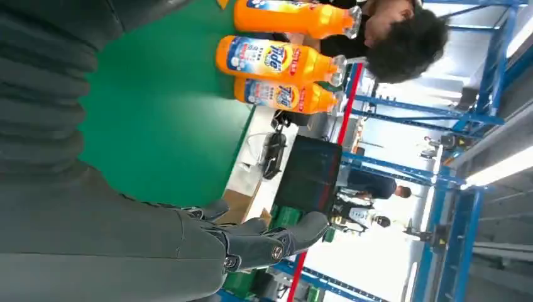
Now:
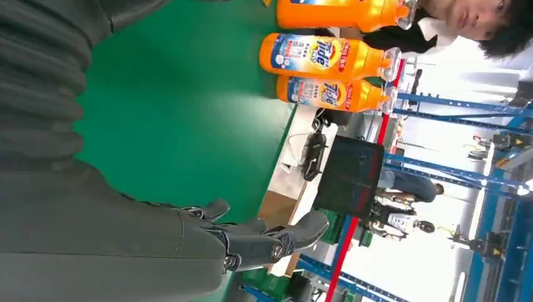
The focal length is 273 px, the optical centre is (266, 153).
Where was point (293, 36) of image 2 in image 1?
[248, 40]
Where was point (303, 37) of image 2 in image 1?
[257, 41]
